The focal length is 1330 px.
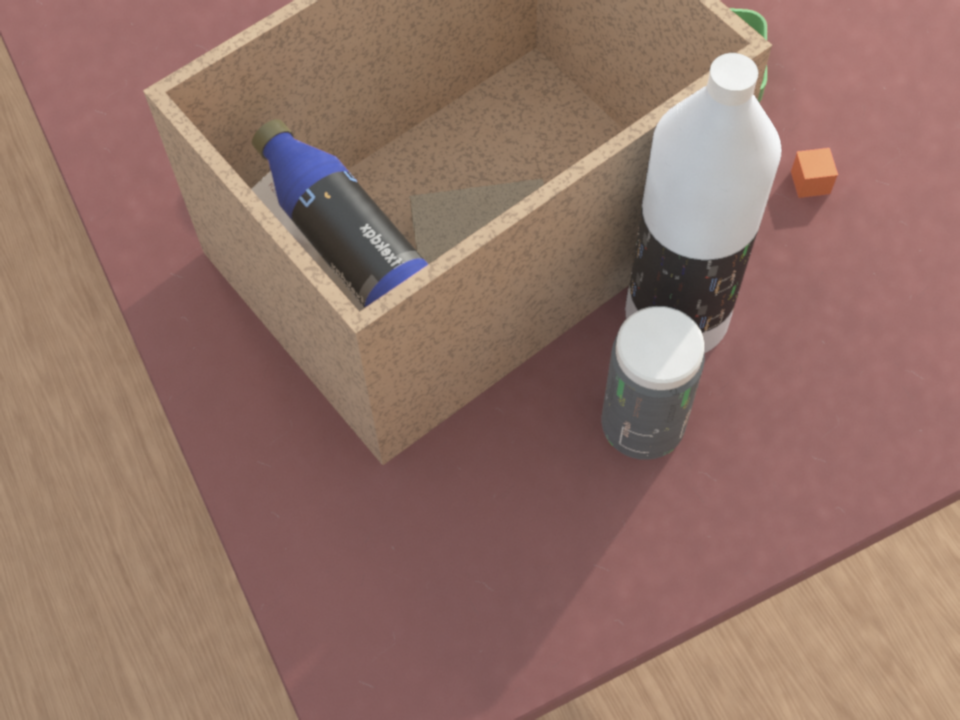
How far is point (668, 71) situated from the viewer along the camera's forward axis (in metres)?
1.094

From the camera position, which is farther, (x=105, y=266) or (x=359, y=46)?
(x=105, y=266)

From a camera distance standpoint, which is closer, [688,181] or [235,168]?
[688,181]

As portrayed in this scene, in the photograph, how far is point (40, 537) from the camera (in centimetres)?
197.1

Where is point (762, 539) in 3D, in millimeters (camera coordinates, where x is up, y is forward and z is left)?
(-139, 1034, -219)

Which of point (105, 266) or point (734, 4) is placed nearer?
point (105, 266)

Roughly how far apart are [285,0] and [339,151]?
220 millimetres

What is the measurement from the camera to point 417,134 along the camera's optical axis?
1.215 m

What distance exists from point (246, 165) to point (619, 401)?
0.366 m

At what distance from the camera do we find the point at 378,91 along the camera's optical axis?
114.3 centimetres

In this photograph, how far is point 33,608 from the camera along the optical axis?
1921 mm

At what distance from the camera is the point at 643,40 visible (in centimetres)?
109.7

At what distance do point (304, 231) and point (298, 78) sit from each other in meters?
0.141

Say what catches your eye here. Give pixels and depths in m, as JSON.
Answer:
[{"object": "cube", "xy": [814, 172], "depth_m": 1.157}, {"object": "bottle", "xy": [705, 200], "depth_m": 0.906}]

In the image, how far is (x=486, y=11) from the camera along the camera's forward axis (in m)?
1.163

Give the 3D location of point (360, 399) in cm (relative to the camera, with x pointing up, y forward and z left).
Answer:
(-2.9, 98.6, 8.8)

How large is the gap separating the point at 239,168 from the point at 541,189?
0.295 meters

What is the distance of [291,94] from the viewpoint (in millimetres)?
1067
